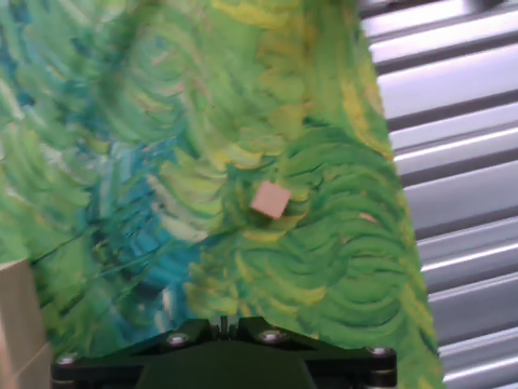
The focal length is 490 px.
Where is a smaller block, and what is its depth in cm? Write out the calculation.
Location: (271, 199)
Edge pixels: (256, 192), (285, 207)
Size in pixels = √((285 − 256)² + (207 − 192)²) = 33 px
True size ≈ 2.2 cm
Depth = focal length × true size ÷ size in pixels = 490 × 2.2 ÷ 33 = 32.7 cm
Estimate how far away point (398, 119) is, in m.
0.346
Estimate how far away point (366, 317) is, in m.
0.347
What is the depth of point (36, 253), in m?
0.336
